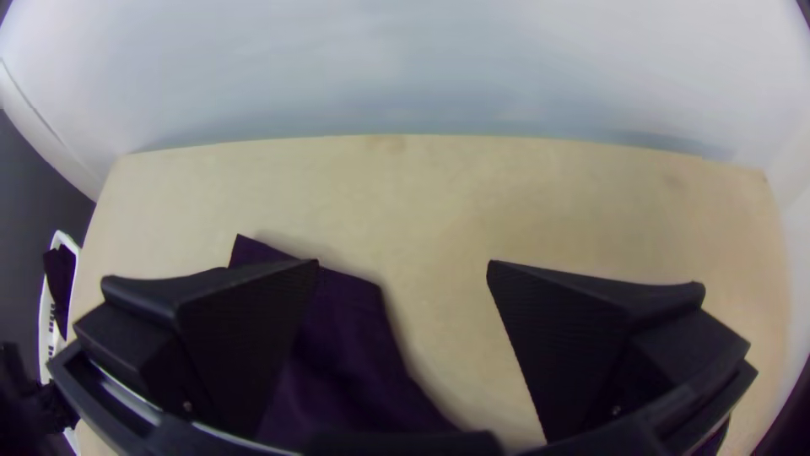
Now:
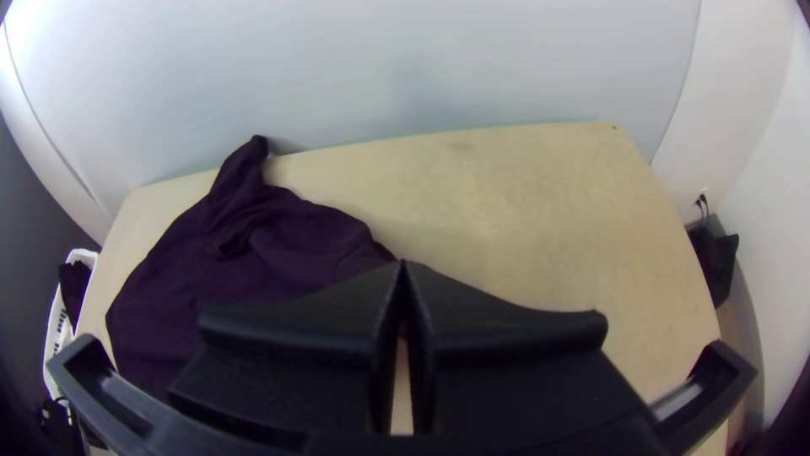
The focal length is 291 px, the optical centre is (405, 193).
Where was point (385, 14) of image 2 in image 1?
out of view
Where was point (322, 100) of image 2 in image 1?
[485, 47]
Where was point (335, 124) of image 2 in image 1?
[490, 92]
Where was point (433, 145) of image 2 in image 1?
[645, 171]
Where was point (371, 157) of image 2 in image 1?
[569, 175]
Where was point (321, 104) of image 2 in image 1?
[479, 52]
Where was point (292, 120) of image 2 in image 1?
[410, 70]
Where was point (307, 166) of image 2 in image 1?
[448, 170]
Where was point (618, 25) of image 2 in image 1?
out of view
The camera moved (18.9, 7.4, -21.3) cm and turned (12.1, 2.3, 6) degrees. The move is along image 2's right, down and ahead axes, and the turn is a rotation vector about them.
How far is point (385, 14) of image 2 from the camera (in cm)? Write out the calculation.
Match in image 1: out of view, so can't triangulate
Depth: about 36.0 cm
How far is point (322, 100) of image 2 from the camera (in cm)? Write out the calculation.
Match in image 1: (485, 47)
Lens distortion: too large to triangulate
Depth: about 46.1 cm
